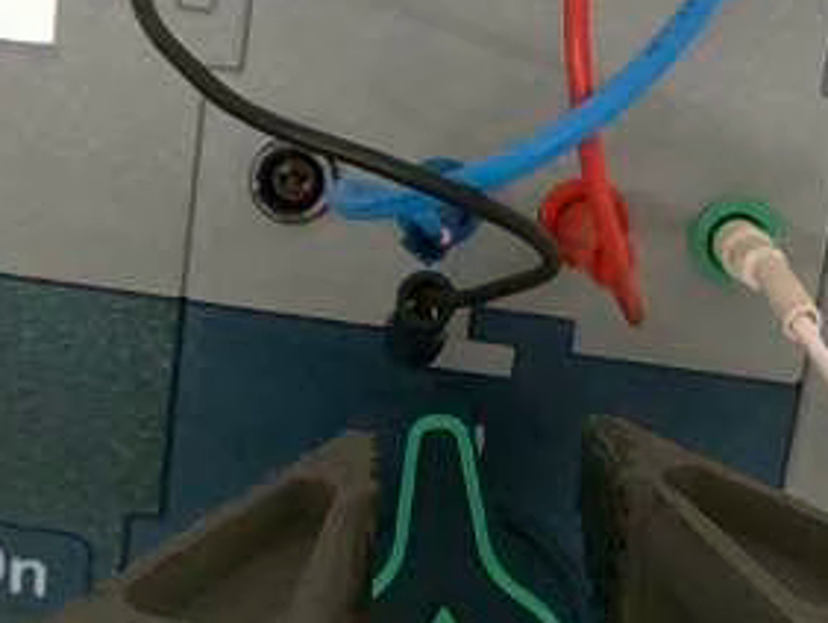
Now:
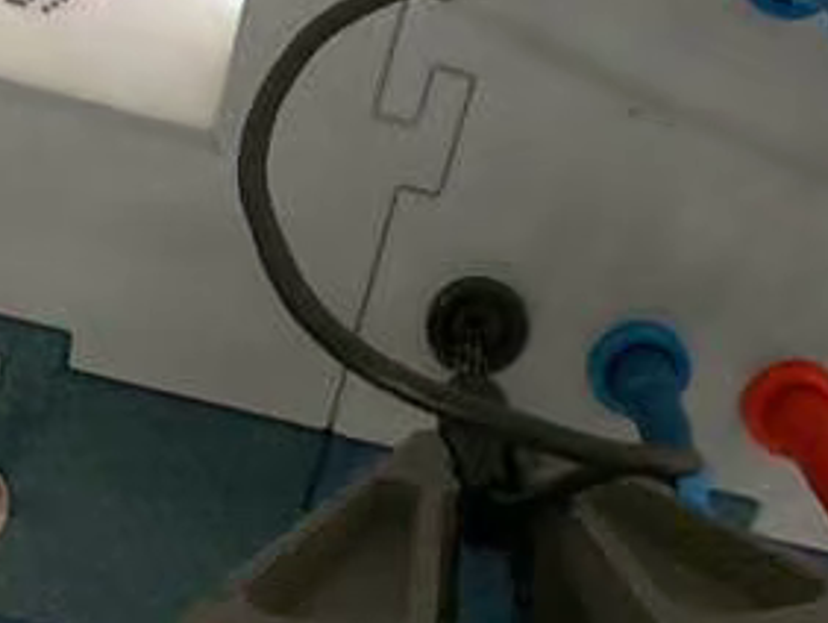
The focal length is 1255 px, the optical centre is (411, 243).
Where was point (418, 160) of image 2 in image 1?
[220, 42]
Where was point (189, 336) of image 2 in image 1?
[55, 225]
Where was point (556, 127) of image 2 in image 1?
out of view
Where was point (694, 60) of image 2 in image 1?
out of view
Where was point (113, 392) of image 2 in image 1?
out of view
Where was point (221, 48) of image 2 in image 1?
out of view
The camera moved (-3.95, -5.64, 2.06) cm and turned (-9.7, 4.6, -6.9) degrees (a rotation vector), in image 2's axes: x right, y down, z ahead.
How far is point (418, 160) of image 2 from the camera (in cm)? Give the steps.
In image 1: (220, 42)
Lens distortion: small
With the camera's turn undone = (220, 42) rotated by (9.7, -4.6, 6.9) degrees = (145, -218)
Disparity in y = -218 − 160 = -378 px
Pixels from centre = -218 − 243 = -461 px
Depth = (focal length × move down − pixels from centre × move ahead) ÷ disparity = (1255 × (-5.64) − (-461) × 2.06) ÷ (-378) = (-7078.2 − (-949.66)) ÷ (-378) = -6128.54 ÷ (-378) = 16.2 cm
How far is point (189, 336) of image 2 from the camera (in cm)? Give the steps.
In image 1: (55, 225)
Lens distortion: small
With the camera's turn undone = (55, 225) rotated by (9.7, -4.6, 6.9) degrees = (-47, -44)
Disparity in y = -44 − 336 = -380 px
Pixels from centre = -44 − 243 = -287 px
Depth = (focal length × move down − pixels from centre × move ahead) ÷ disparity = (1255 × (-5.64) − (-287) × 2.06) ÷ (-380) = (-7078.2 − (-591.22)) ÷ (-380) = -6486.98 ÷ (-380) = 17.1 cm
